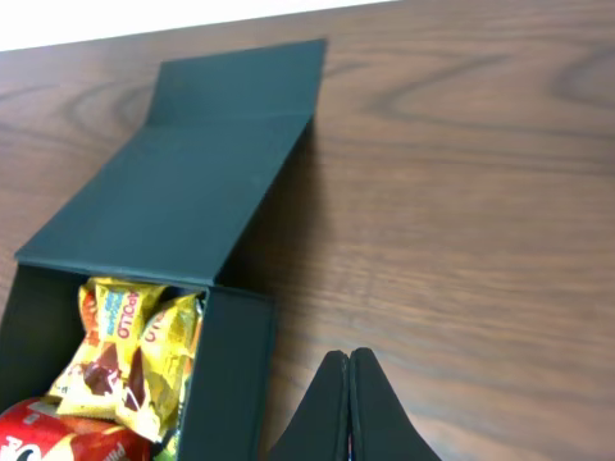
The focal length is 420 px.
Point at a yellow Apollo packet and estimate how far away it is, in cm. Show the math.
Location: (146, 407)
Edge pixels: (141, 434), (172, 299)
Size in the image = sqrt((172 - 141)**2 + (434 - 299)**2) = 139 px
True size ~ 9.9 cm
Depth = focal length * true size / size in the image = 420 * 9.9 / 139 = 29.9 cm
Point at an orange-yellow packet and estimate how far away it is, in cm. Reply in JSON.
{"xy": [83, 356], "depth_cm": 32.6}
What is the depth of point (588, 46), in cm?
29.0
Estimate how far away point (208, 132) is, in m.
0.384
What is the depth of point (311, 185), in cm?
34.3
